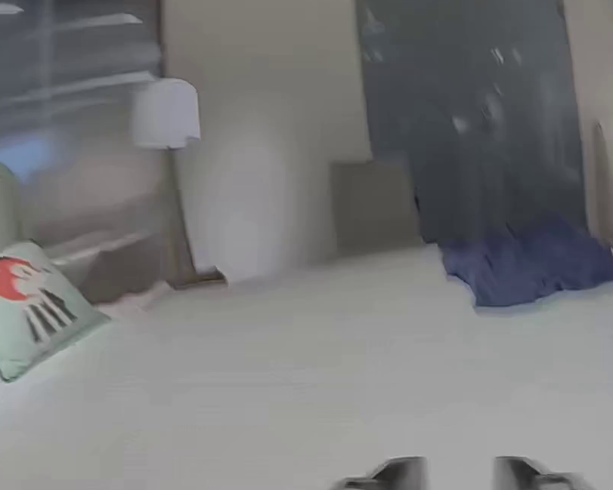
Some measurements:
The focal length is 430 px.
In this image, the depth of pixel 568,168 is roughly 99.3 in.
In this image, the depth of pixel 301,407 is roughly 19.4 in.
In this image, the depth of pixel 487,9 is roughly 97.0 in.
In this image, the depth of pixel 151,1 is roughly 111.1 in.
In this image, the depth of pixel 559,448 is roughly 11.4 in.
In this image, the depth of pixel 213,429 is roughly 19.2 in.
